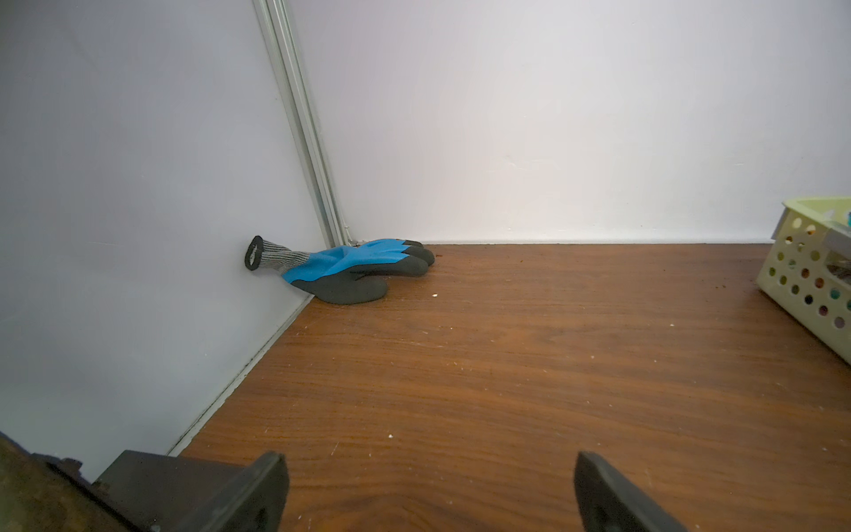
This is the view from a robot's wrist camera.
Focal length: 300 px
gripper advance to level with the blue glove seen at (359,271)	30.0 centimetres
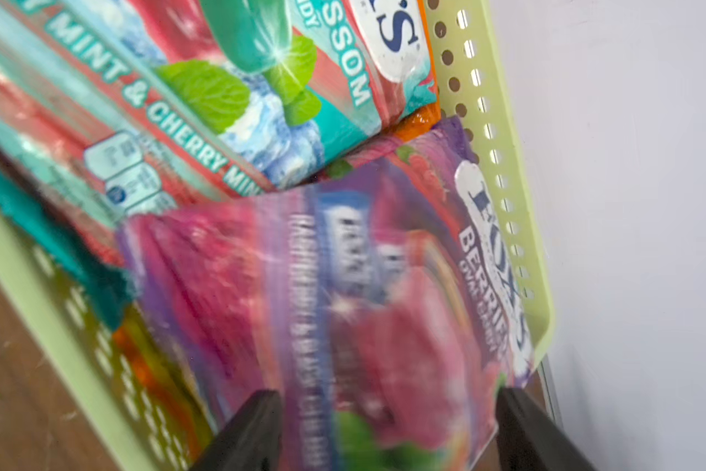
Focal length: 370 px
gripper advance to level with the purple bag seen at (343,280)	3.6 centimetres
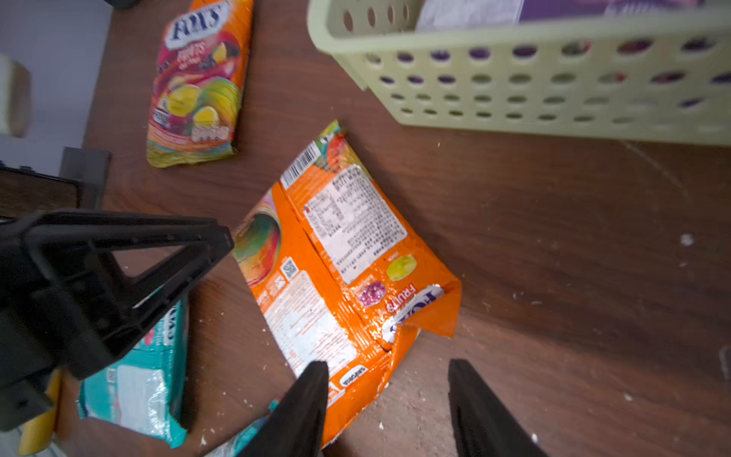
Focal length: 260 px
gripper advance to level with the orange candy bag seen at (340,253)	8.9 centimetres
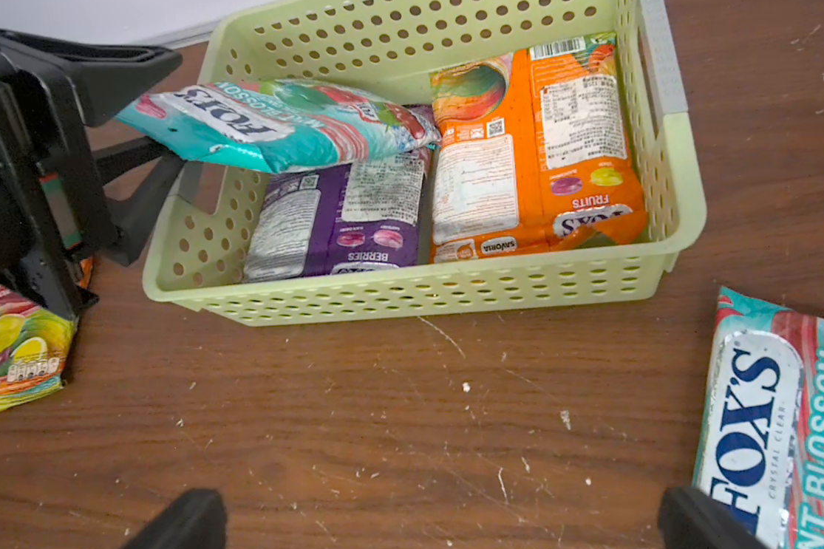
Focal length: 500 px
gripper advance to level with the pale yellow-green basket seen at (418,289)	16.3 centimetres
